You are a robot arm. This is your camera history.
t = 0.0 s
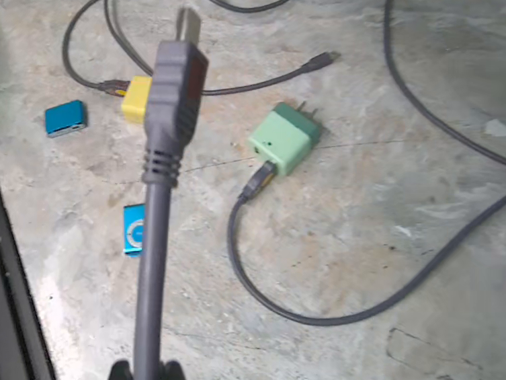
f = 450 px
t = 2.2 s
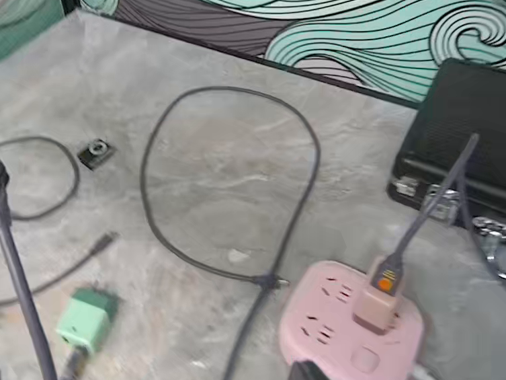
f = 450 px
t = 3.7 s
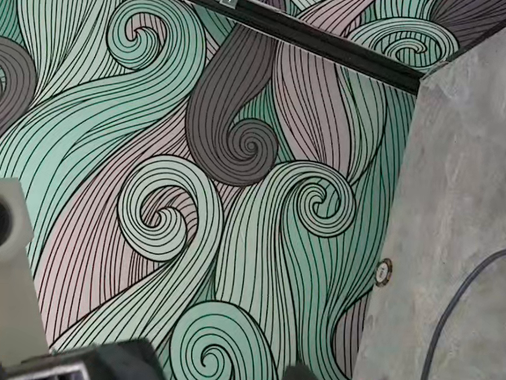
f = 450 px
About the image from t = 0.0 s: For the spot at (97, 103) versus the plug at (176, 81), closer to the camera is the plug at (176, 81).
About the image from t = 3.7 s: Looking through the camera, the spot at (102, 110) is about 0.730 m away.
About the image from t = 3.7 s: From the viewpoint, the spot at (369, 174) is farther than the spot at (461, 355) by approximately 0.293 m.
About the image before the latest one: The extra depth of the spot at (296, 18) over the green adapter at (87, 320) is 0.289 m.
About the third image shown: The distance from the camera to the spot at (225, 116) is 0.794 m.
